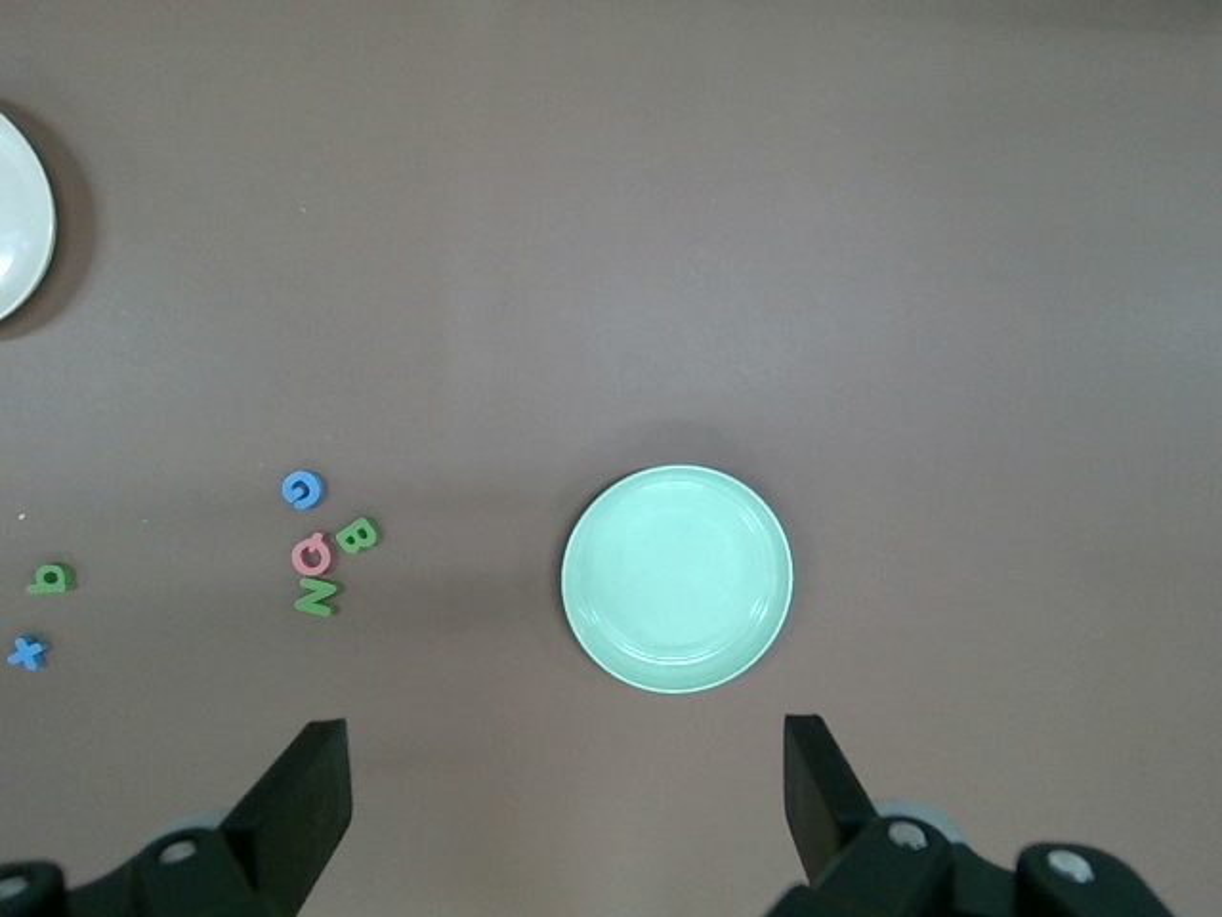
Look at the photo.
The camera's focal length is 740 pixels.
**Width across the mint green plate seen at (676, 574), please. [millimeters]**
197

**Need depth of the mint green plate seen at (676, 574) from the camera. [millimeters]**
650

